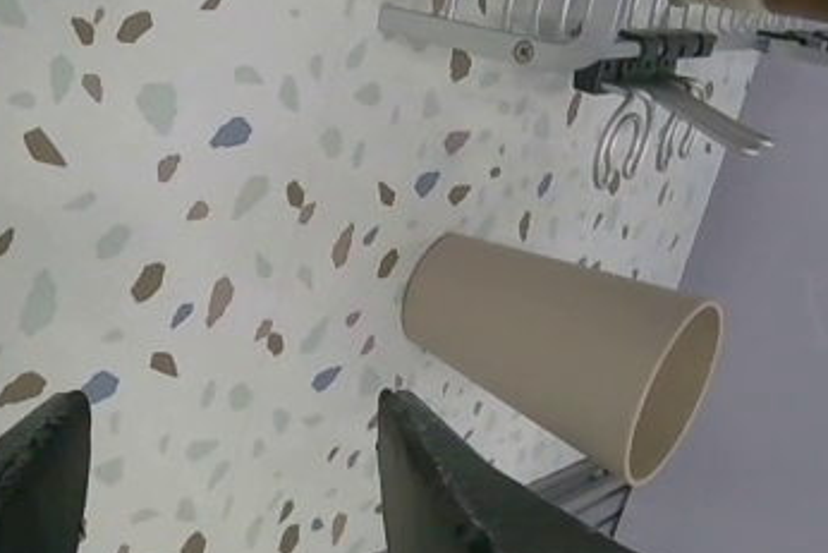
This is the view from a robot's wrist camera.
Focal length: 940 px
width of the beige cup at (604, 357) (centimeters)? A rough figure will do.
7 cm.
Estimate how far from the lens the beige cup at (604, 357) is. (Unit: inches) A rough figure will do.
15 in.
